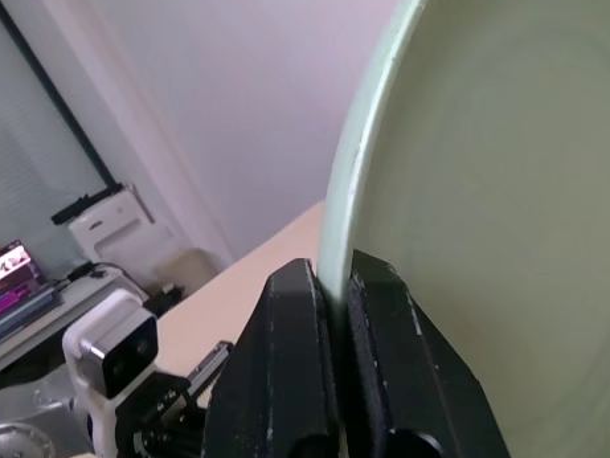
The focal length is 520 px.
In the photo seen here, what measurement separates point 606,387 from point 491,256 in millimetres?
81

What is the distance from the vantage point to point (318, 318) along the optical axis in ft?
0.236

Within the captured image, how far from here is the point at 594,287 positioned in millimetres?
161

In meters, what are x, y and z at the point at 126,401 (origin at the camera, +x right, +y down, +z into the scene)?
(-0.101, 0.098, 0.289)

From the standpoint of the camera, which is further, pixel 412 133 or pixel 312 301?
pixel 412 133

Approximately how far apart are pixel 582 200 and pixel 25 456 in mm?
342

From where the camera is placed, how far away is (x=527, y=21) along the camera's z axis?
12.3 centimetres

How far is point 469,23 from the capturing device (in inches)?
4.37

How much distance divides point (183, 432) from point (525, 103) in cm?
24.9

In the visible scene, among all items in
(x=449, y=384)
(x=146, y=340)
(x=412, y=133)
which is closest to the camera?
(x=449, y=384)

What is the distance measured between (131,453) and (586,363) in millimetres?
239

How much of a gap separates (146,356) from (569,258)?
22.9cm

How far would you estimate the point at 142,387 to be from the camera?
29.5cm

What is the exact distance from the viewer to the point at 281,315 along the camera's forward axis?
7.2cm

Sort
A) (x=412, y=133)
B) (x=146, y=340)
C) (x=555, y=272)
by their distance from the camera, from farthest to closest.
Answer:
(x=146, y=340) → (x=555, y=272) → (x=412, y=133)

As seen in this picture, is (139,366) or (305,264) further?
(139,366)

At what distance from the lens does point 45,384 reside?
0.336 metres

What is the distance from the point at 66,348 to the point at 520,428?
0.217m

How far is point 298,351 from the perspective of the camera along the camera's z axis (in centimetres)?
6.7

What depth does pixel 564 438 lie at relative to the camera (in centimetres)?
15.7

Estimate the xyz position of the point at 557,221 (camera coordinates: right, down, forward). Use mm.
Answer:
(66, -2, 140)

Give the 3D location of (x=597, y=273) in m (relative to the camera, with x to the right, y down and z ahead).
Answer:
(0.087, 0.013, 0.160)

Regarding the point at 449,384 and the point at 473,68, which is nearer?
the point at 449,384
